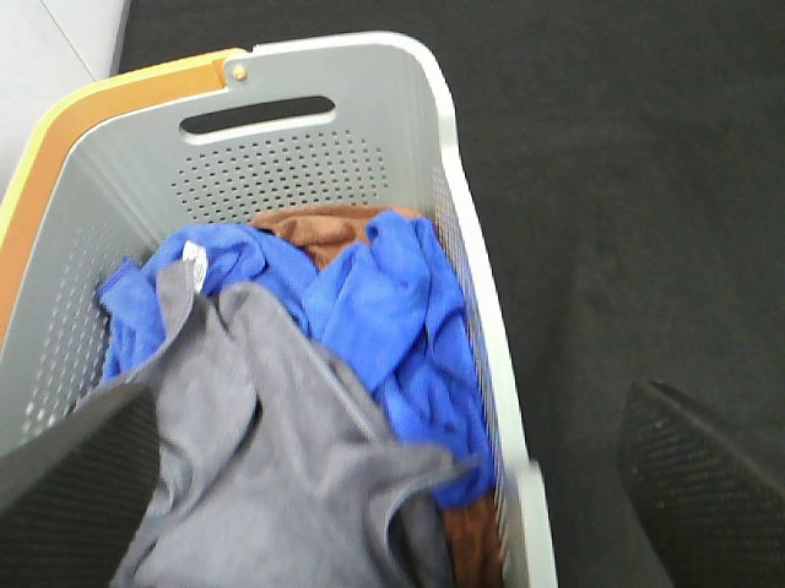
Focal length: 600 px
Moving straight along its axis, the tool tip reaches the level of the grey perforated basket near x=454, y=172 after 27 centimeters.
The approach depth from the fingertips to the brown cloth near x=320, y=229 is about 38 centimeters.
The horizontal and vertical correction to target the slate-grey towel near x=265, y=453 is 7 centimeters to the left and 15 centimeters down.
Distance from the claw tips to the bright blue cloth near x=380, y=317 is estimated at 29 centimeters.
The left-right offset of the grey perforated basket near x=454, y=172 with respect to the end effector is 4 centimeters to the right.
